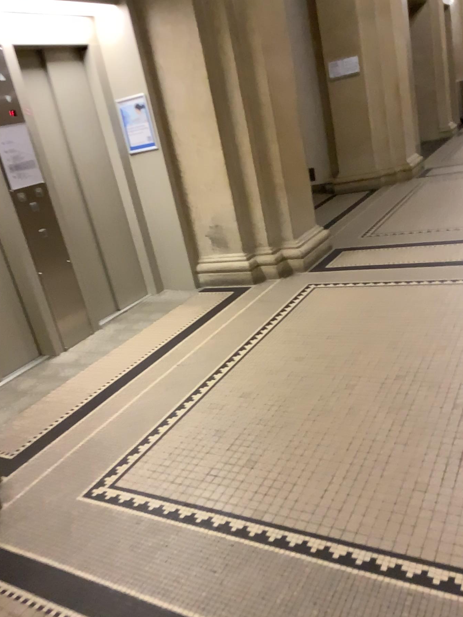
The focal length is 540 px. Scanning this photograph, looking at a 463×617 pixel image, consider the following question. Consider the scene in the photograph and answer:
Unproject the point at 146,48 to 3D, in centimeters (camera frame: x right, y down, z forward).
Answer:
(-70, -215, 445)

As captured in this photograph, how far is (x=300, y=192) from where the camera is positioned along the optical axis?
195 inches

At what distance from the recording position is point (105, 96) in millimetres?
4602

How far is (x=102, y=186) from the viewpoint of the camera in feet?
15.5

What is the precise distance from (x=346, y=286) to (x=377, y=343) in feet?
3.59

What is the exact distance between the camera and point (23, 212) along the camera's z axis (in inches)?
152

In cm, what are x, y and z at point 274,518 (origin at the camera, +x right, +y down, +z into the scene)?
(16, 77, 200)

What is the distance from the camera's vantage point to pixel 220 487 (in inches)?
88.2

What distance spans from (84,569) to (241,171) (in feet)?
11.5

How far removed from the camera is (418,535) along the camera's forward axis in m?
1.78

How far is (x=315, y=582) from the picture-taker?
1.70m

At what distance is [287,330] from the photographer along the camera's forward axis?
363 cm

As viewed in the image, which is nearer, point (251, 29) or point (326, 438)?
point (326, 438)

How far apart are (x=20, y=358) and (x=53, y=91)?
212 cm

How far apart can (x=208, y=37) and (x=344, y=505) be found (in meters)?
3.71

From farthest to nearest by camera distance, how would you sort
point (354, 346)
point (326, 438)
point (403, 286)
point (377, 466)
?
point (403, 286) → point (354, 346) → point (326, 438) → point (377, 466)

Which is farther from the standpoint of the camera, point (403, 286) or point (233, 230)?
point (233, 230)

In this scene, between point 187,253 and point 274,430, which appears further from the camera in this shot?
point 187,253

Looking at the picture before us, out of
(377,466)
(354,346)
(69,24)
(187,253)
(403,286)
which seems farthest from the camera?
(187,253)

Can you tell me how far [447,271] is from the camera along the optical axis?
13.3ft

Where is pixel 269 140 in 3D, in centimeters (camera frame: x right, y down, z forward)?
(33, -144, 462)

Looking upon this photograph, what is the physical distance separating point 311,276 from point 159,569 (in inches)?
122

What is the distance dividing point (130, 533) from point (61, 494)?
49 cm
